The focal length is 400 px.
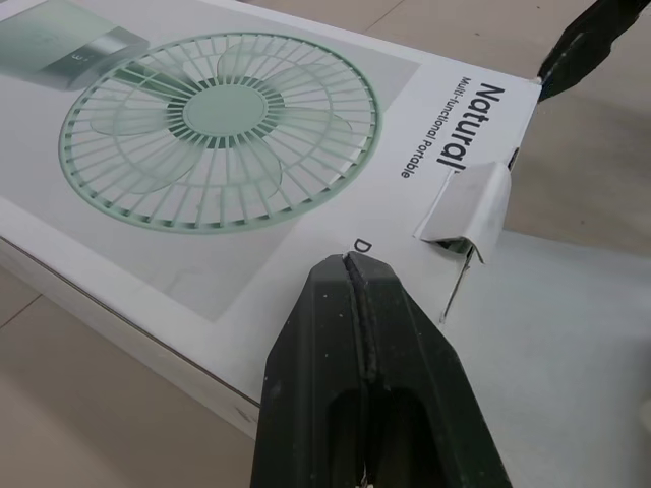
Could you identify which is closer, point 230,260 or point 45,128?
point 230,260

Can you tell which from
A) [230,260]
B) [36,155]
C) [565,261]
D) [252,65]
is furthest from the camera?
[565,261]

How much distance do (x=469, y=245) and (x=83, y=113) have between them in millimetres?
132

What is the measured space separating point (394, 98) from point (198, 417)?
139 mm

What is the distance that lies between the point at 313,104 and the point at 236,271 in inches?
2.77

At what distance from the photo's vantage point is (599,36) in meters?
0.19

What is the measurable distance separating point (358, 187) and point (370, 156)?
0.01m

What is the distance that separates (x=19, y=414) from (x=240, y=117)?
5.60 inches

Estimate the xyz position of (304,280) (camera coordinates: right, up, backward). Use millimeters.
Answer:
(-5, -9, -96)

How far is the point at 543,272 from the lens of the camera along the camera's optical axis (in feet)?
0.63

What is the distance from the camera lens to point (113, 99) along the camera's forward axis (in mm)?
141

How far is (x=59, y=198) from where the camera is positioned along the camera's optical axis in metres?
0.11

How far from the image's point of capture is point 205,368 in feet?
0.28

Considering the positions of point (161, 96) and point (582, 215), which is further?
point (582, 215)

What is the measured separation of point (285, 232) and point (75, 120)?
0.09 metres

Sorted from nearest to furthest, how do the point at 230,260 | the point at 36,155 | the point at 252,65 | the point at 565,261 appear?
the point at 230,260, the point at 36,155, the point at 252,65, the point at 565,261

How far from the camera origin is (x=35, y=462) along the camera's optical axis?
144mm

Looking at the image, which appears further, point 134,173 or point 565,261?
point 565,261

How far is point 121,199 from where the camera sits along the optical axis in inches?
4.40

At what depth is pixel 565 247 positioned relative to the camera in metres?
0.20

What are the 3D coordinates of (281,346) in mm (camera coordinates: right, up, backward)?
(-8, -19, -73)

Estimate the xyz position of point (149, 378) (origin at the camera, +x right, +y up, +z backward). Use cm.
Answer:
(-7.2, -5.5, -16.2)

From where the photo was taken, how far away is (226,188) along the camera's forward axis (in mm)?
113
